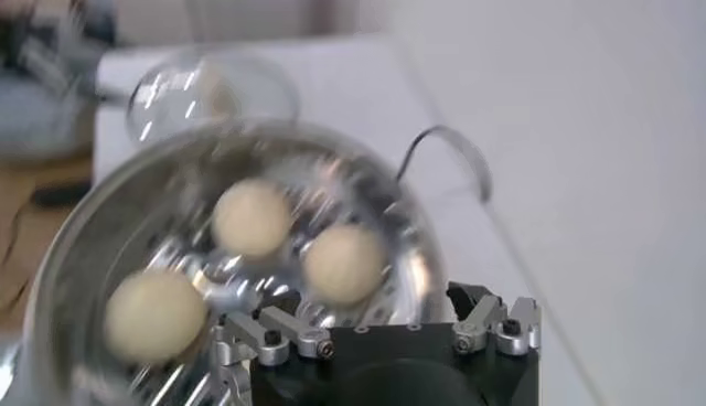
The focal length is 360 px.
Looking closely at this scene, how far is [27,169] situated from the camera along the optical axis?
4.733 feet

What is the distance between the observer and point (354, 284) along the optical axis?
322mm

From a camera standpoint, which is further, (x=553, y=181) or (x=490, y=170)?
(x=490, y=170)

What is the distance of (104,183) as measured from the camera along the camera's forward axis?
0.30m

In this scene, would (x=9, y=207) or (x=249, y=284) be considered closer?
(x=249, y=284)

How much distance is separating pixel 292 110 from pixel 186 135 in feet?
1.03

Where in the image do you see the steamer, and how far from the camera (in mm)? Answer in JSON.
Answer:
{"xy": [76, 254], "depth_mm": 278}

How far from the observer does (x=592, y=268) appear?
45.6 centimetres

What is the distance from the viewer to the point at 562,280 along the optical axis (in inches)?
19.66

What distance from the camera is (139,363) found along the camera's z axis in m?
0.29

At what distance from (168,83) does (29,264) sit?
42.72 inches

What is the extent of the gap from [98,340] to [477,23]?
60.1 centimetres

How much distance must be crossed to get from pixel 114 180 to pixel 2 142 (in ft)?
5.36

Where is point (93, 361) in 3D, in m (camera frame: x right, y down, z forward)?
(-0.195, 0.112, 0.266)

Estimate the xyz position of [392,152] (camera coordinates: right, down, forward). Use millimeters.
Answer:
(62, -98, 624)

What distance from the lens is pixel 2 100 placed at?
52.11 inches

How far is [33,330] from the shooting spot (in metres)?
0.23

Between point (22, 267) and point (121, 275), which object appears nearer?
point (121, 275)
